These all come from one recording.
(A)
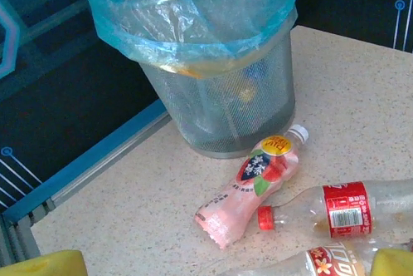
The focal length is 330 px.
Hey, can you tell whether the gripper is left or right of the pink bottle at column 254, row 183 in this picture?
left
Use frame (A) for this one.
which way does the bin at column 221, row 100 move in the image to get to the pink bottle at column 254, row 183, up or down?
down
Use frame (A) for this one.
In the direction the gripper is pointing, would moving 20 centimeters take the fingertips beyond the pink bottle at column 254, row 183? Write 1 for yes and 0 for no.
0
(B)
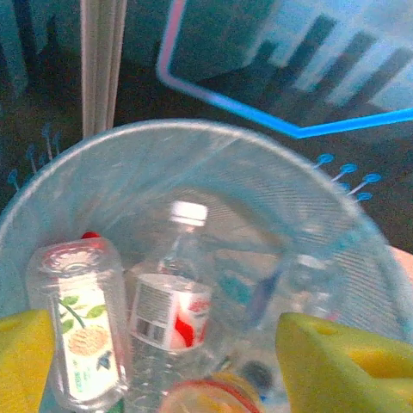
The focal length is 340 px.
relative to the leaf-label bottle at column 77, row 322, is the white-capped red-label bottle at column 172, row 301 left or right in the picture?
right
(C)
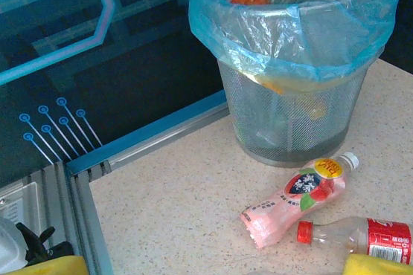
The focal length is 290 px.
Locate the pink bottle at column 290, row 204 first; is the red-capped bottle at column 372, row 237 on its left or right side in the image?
right
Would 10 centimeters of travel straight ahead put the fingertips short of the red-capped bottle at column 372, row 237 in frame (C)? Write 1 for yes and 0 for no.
1
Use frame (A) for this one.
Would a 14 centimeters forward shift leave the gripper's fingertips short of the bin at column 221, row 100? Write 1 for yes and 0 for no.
1
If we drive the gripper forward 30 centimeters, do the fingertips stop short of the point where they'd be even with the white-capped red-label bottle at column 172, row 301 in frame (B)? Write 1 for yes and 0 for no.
0
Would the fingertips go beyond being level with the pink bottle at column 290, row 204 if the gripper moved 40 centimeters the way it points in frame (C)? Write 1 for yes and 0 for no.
1
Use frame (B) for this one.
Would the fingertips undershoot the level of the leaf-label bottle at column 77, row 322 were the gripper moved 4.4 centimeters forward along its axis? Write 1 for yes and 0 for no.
1
